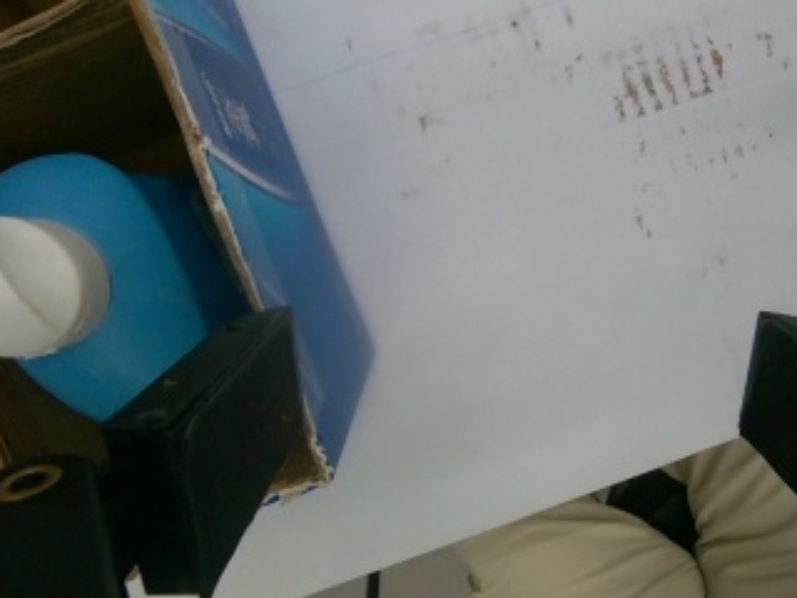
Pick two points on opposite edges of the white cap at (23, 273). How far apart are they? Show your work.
True span ≈ 3.3 cm
Endpoints: (23, 218), (23, 357)
Span in pixels = 357 − 218 = 139 px
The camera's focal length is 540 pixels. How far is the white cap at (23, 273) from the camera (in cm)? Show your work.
Distance = focal length × true span ÷ span in pixels = 540 × 3.3 ÷ 139 = 12.8 cm
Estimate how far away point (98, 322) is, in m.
0.140
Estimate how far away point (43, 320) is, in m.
0.124
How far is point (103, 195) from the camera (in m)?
0.149
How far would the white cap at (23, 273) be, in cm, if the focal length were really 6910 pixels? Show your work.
Distance = focal length × true span ÷ span in pixels = 6910 × 3.3 ÷ 139 = 164.1 cm
